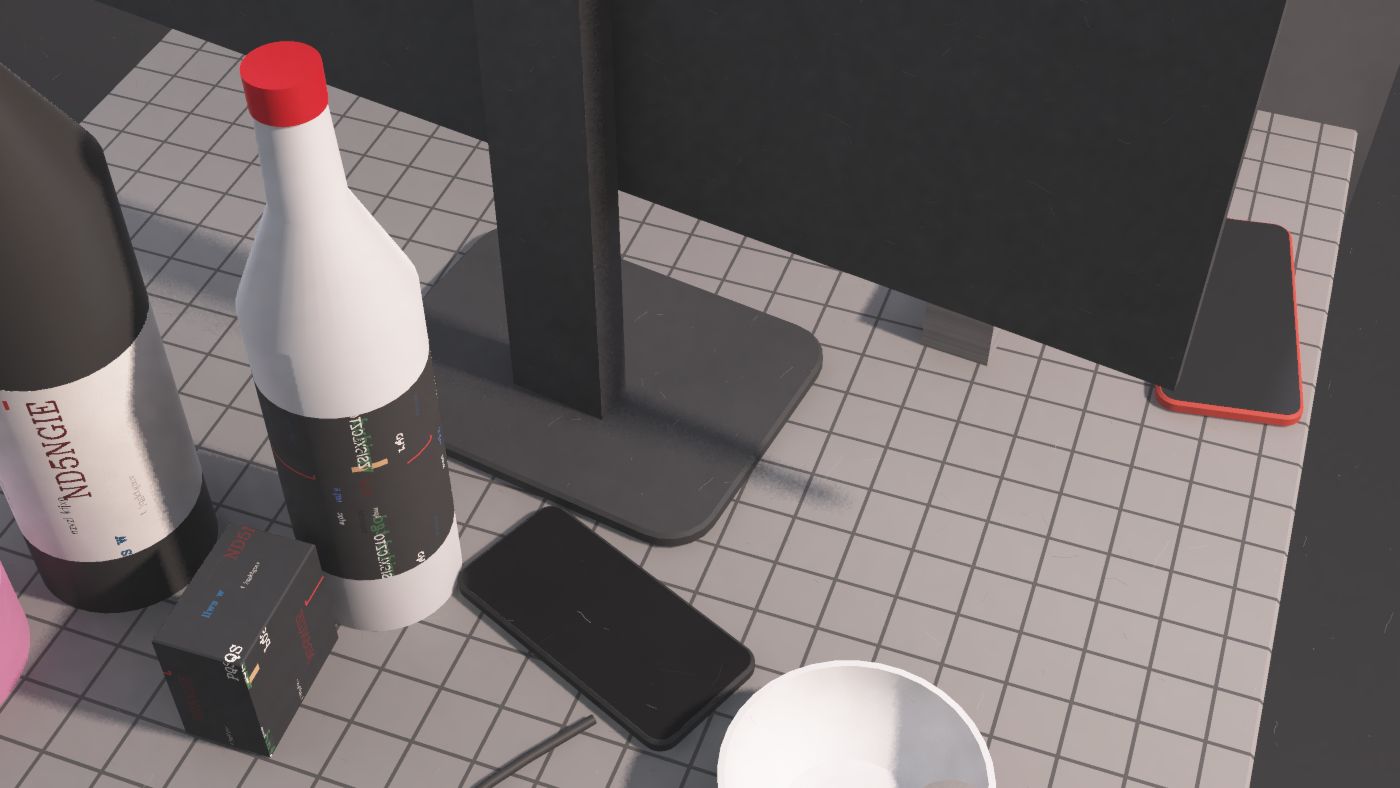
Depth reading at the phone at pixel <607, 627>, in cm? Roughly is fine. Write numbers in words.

eighty-three centimetres

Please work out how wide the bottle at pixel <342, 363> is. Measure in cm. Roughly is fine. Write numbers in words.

seven centimetres

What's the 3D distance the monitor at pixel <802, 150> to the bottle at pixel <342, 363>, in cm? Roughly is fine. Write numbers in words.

twenty-two centimetres

